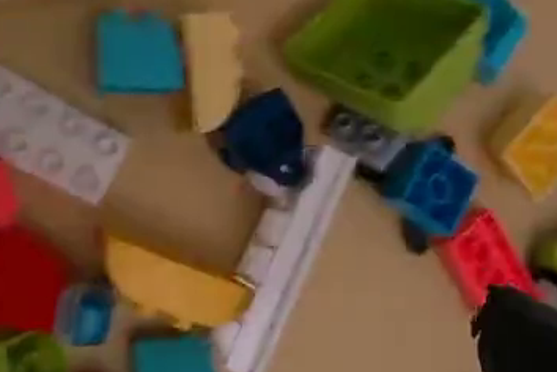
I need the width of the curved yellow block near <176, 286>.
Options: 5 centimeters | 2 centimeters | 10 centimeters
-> 2 centimeters
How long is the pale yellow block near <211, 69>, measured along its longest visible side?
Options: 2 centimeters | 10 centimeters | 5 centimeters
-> 5 centimeters
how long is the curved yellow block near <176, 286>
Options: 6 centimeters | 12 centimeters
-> 6 centimeters
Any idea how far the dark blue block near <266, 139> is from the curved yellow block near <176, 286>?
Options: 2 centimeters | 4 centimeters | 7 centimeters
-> 7 centimeters
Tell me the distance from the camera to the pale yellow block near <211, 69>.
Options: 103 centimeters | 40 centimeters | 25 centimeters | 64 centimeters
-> 25 centimeters
